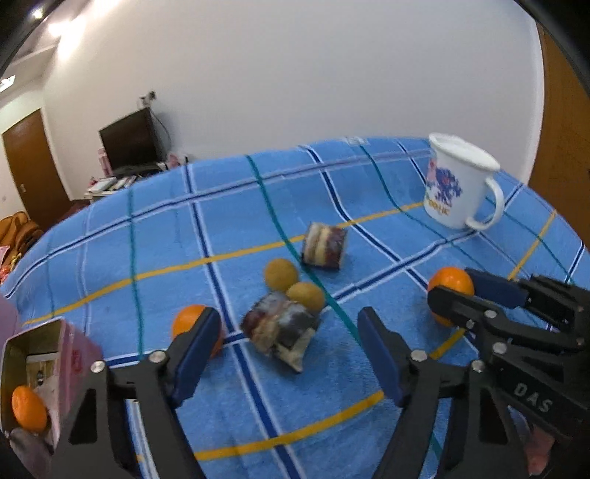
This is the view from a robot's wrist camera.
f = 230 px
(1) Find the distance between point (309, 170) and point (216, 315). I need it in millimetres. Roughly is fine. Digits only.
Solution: 199
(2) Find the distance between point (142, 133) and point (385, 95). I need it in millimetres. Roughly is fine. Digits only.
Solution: 1543
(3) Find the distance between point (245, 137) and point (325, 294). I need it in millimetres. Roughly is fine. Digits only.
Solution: 1263
